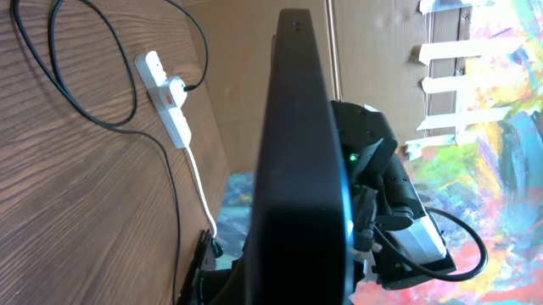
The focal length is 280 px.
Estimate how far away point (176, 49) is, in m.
0.723
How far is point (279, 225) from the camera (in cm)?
4.6
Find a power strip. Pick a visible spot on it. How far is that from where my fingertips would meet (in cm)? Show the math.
Where the fingertips would meet: pixel (269, 250), depth ≈ 9.5 cm
Power strip: pixel (165, 88), depth ≈ 51.8 cm
Forward = object depth − fingertip depth = 51.8 − 9.5 = 42.3 cm
Right of the fingertips ≈ -20.0 cm
Down from the fingertips ≈ -15.6 cm
Straight-line distance = √(forward² + right² + down²) = √(42.3² + (-20.0)² + (-15.6)²) = 49.3 cm
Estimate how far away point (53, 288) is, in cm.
27.1
